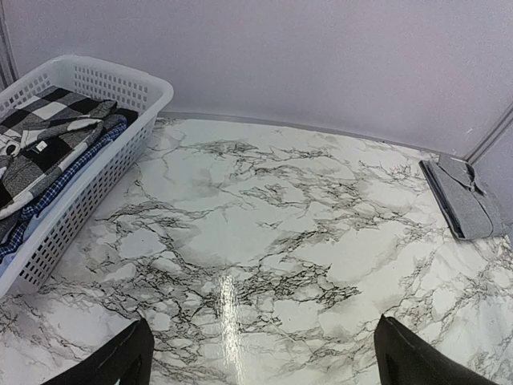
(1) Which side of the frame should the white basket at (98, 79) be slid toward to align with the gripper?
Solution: right
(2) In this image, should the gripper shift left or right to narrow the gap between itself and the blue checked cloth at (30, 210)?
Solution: left
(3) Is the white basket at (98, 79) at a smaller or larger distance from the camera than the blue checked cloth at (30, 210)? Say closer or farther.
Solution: farther
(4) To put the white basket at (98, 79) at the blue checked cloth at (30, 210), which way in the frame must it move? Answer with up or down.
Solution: down
